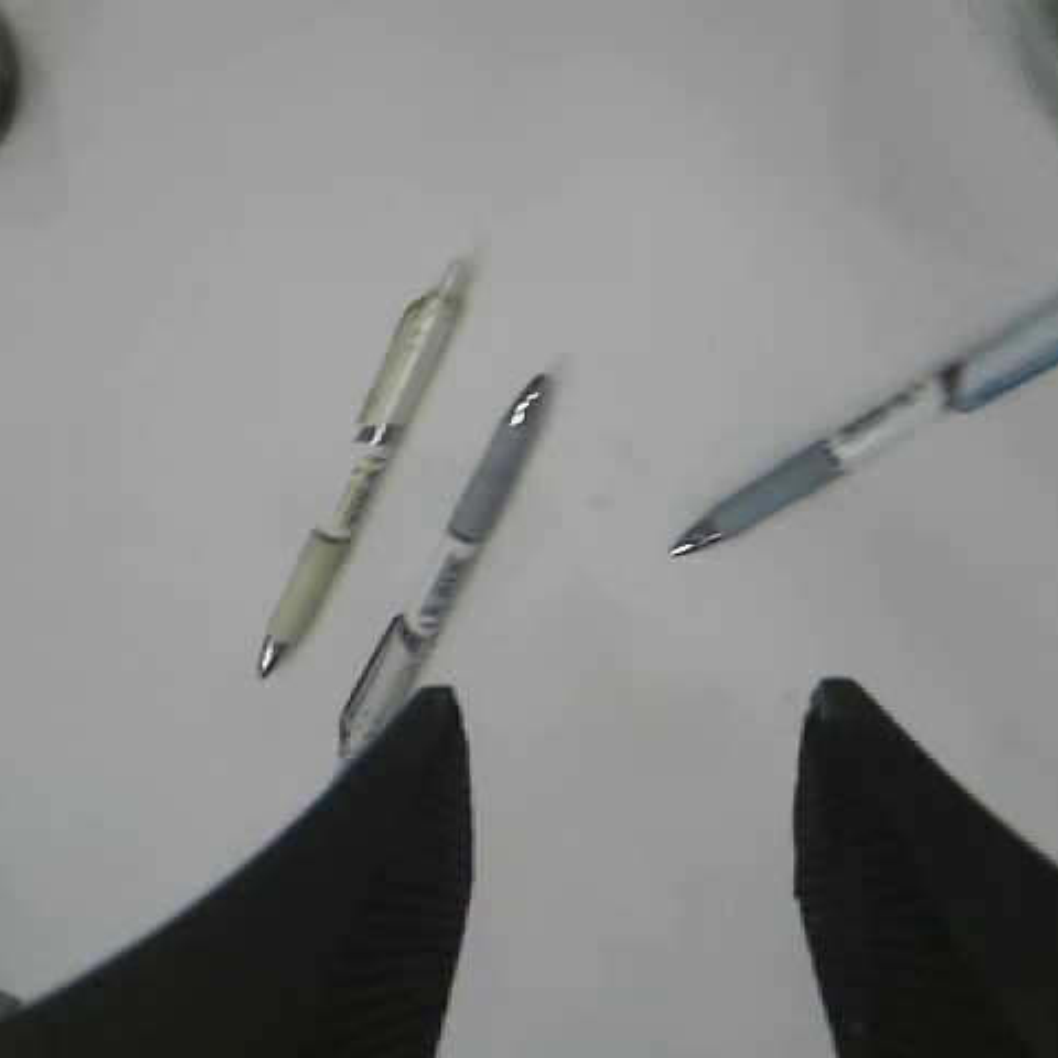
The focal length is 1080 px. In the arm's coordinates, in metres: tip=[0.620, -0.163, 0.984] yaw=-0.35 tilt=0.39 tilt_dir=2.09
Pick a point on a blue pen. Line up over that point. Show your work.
Blue pen: at (920, 404)
Where the gripper would land: (816, 459)
Error right in the picture ≈ 0.027 m
Error up in the picture ≈ 0.015 m
Picture right, in the arm's axes = (cos(yaw), sin(yaw)) = (cos(-0.35), sin(-0.35)) = (0.939, -0.343)
Picture up, in the arm's axes = (-sin(yaw), cos(yaw)) = (0.343, 0.939)
Move = error right × picture right + error up × picture up = 0.027 × (0.939, -0.343) + 0.015 × (0.343, 0.939) = (0.030, 0.005) m
Target = tip + move = (0.620, -0.163) + (0.030, 0.005) = (0.650, -0.158) m
Length of the move = √(0.030² + 0.005²) = 0.030 m
Already lined up (within 0.02 m)? 0.030 ≥ 0.02, so no
